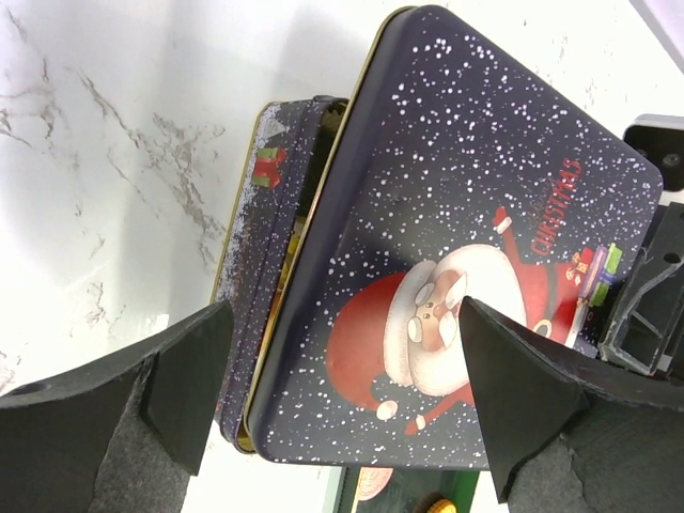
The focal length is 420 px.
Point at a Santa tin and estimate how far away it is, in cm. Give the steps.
Location: (471, 184)
Endpoints: (379, 465), (534, 76)
Span in pixels = sqrt((534 - 379)^2 + (465 - 76)^2) = 419 px
Real span: about 16.3 cm
Distance = focal length * real span / span in pixels = 420 * 16.3 / 419 = 16.3 cm
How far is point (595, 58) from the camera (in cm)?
42.3
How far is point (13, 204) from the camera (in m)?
0.161
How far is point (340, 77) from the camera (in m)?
0.240
